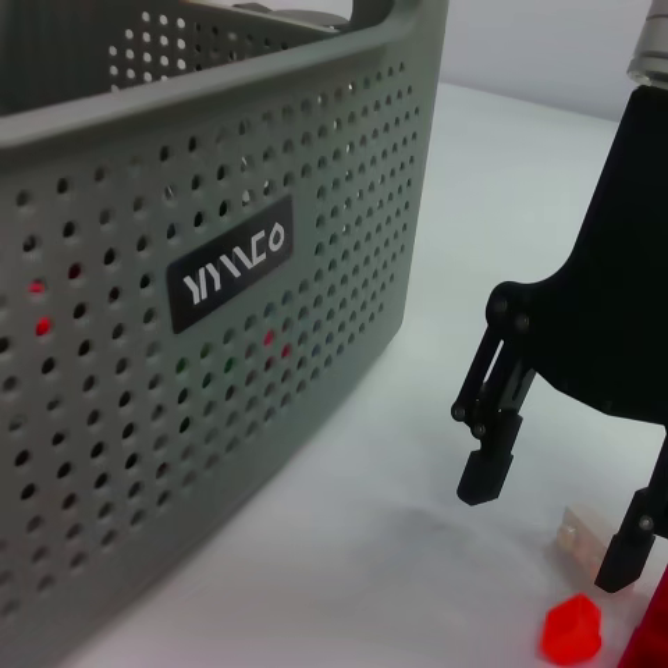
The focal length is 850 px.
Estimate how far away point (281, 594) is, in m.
0.274
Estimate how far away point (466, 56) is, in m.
0.842
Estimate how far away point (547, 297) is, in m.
0.244
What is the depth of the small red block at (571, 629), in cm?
26.4
